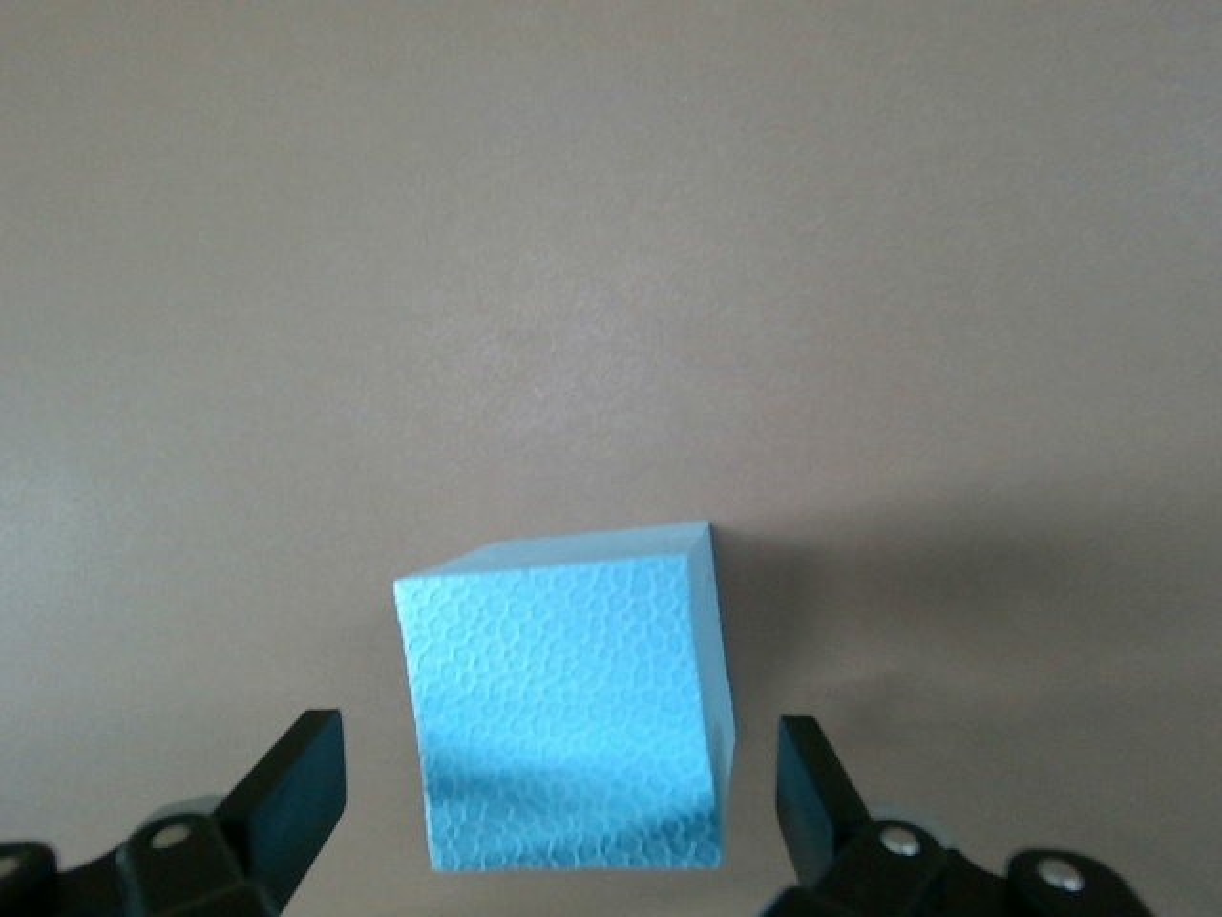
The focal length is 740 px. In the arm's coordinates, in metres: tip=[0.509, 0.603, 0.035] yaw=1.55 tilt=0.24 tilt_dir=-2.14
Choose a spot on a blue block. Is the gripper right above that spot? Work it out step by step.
Blue block: at (566, 658)
Spot straight below the gripper: (567, 730)
Error right in the image ≈ 0.006 m
Error up in the image ≈ 0.022 m
Image right, in the arm's axes = (cos(yaw), sin(yaw)) = (cos(1.55), sin(1.55)) = (0.021, 1.000)
Image up, in the arm's axes = (-sin(yaw), cos(yaw)) = (-1.000, 0.021)
Move = error right · image right + error up · image up = 0.006 · (0.021, 1.000) + 0.022 · (-1.000, 0.021) = (-0.022, 0.006) m
New position = tip + move = (0.509, 0.603) + (-0.022, 0.006) = (0.487, 0.609) m
Length of the move = √((-0.022)² + 0.006²) = 0.023 m
Lined up (within 0.02 m)? 0.023 ≥ 0.02, so no
